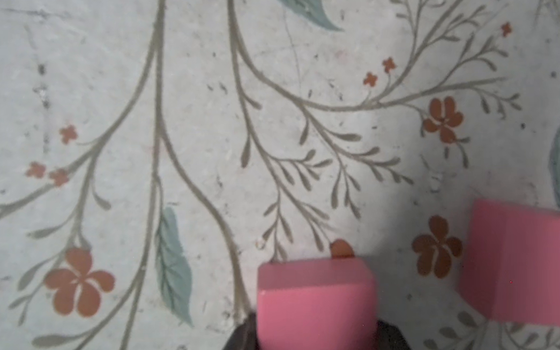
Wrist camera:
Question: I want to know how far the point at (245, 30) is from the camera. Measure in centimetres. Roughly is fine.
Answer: 9

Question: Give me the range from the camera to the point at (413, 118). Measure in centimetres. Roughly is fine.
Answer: 10

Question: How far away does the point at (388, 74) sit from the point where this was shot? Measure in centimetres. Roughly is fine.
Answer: 10

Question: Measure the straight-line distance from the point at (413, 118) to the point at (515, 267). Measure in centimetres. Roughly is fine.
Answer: 5

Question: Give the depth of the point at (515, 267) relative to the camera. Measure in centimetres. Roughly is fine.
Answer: 9

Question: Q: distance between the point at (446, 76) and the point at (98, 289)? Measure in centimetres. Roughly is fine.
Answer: 11

